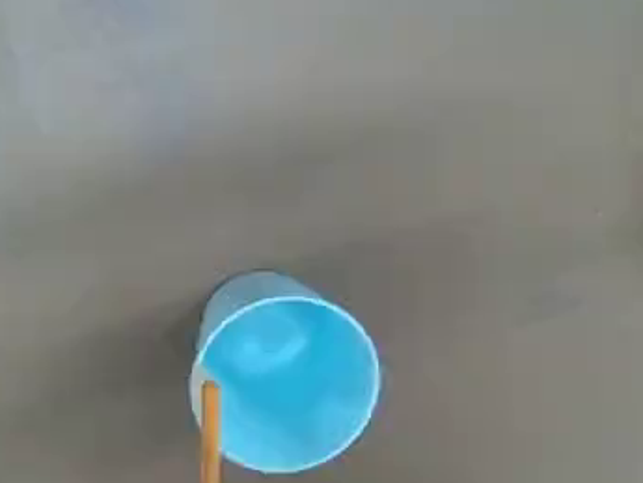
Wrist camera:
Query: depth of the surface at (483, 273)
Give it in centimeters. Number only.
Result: 38.1
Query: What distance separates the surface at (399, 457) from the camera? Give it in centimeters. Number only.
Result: 39.3
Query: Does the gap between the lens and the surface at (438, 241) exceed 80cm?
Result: no
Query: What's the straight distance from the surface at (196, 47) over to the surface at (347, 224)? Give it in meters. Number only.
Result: 0.109
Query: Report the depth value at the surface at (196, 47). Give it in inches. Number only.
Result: 12.9
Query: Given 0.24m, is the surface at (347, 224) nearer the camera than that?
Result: no
